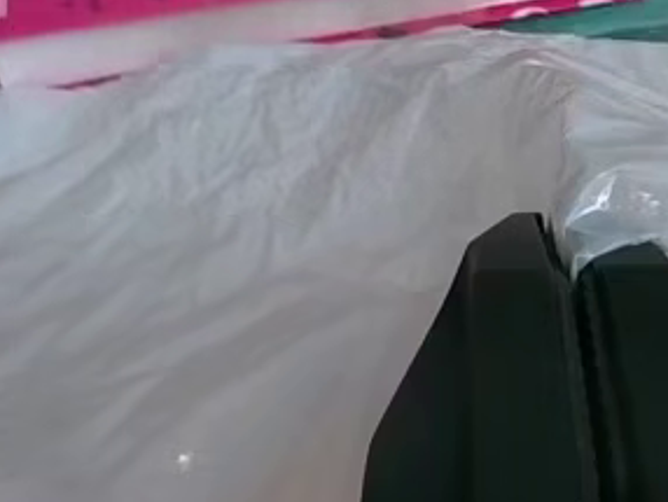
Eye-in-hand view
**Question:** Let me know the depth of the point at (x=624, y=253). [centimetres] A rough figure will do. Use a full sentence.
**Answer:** The point at (x=624, y=253) is at a depth of 8 cm.

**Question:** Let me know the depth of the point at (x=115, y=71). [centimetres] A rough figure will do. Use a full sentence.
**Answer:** The point at (x=115, y=71) is at a depth of 31 cm.

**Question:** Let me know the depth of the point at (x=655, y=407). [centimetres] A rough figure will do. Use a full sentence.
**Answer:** The point at (x=655, y=407) is at a depth of 6 cm.

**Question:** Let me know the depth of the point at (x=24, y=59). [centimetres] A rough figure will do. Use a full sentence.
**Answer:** The point at (x=24, y=59) is at a depth of 29 cm.

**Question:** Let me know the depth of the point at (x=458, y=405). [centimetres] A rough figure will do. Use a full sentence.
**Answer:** The point at (x=458, y=405) is at a depth of 7 cm.

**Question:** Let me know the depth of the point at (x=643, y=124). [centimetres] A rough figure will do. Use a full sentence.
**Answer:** The point at (x=643, y=124) is at a depth of 10 cm.

